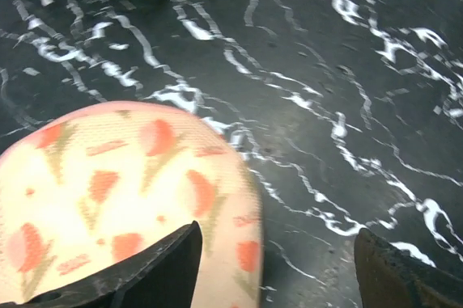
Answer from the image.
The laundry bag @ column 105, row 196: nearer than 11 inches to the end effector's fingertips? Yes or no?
Yes
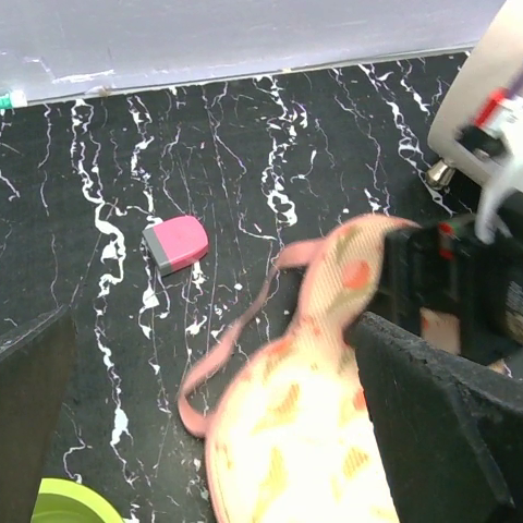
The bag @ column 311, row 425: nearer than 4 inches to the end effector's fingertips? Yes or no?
No
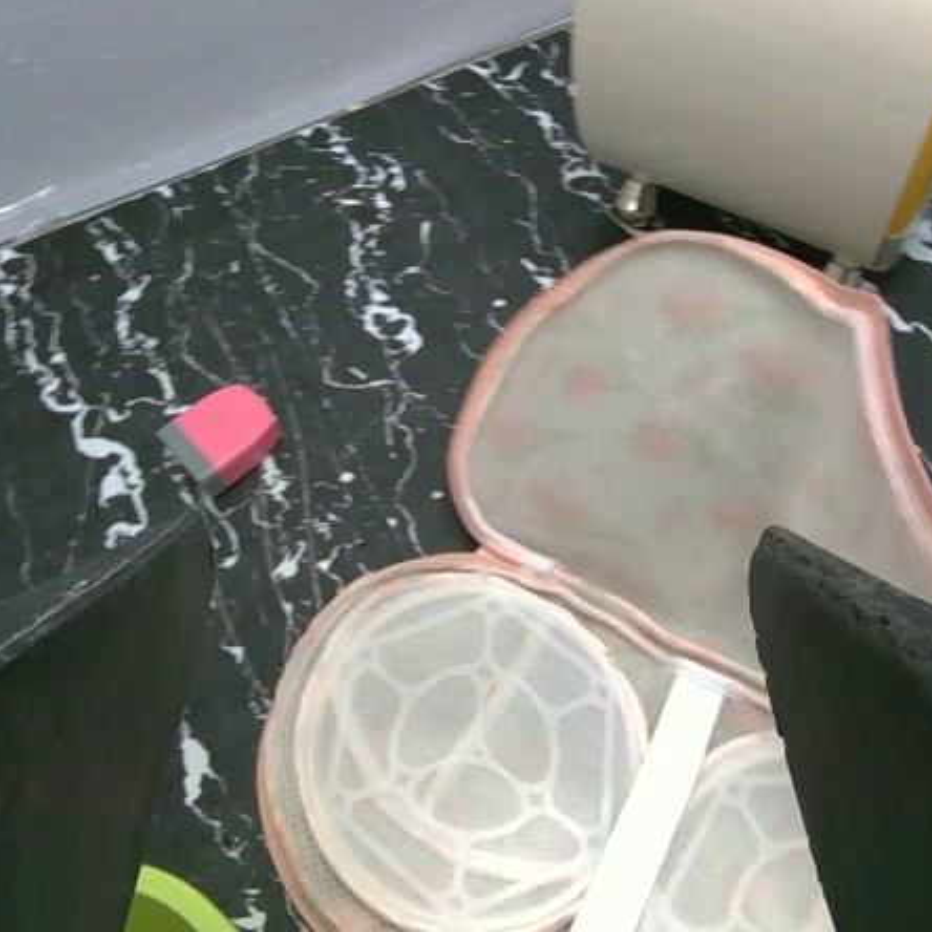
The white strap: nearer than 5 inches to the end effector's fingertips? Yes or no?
No
